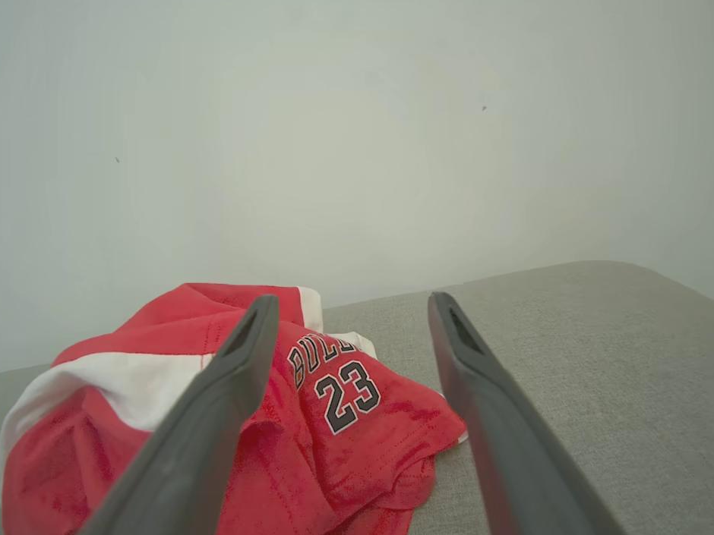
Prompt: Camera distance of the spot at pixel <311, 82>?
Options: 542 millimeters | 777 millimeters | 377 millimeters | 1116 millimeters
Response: 542 millimeters

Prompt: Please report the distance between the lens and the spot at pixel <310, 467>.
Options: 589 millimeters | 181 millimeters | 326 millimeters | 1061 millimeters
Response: 181 millimeters

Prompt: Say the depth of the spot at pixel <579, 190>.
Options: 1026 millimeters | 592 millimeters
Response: 592 millimeters

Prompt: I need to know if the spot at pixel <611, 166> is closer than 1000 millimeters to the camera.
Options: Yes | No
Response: Yes

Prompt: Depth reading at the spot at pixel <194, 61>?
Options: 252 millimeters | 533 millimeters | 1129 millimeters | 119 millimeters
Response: 533 millimeters

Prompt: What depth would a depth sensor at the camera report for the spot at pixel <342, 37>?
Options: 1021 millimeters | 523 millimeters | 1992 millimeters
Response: 523 millimeters

